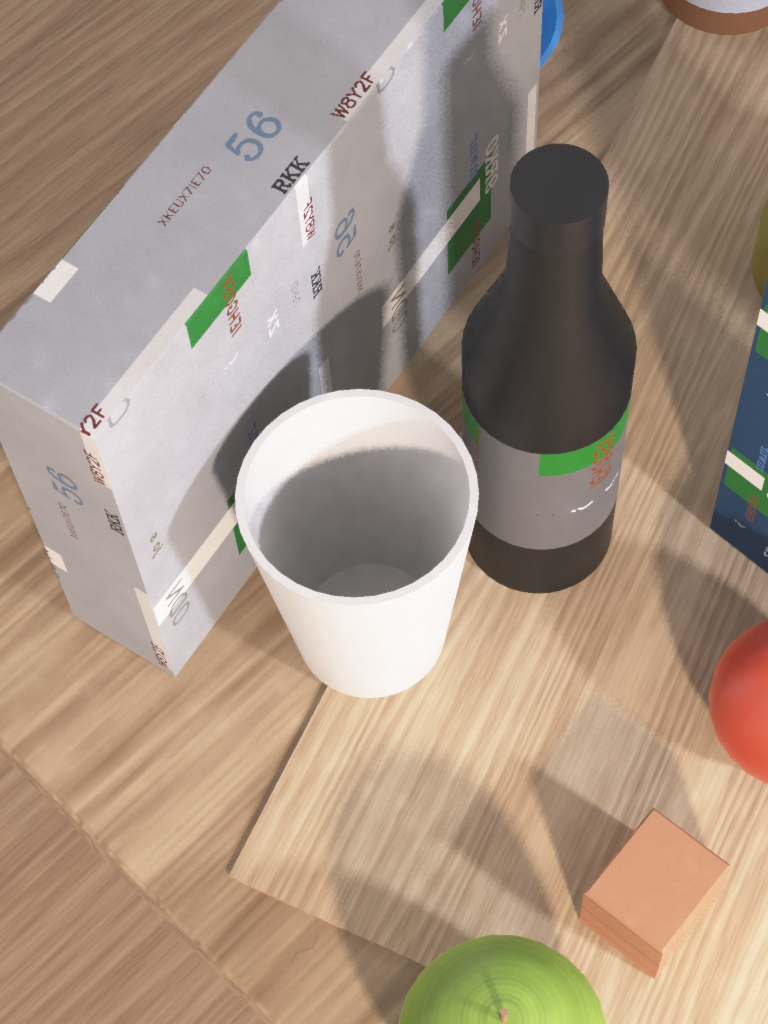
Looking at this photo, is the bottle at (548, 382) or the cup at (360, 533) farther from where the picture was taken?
It would be the cup.
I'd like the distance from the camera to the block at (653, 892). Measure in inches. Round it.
Its depth is about 28 inches.
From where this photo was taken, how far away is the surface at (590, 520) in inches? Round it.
I'd estimate 30 inches.
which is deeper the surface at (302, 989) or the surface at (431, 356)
The surface at (431, 356) is further.
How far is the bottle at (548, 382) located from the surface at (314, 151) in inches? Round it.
roughly 4 inches
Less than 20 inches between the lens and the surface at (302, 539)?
no
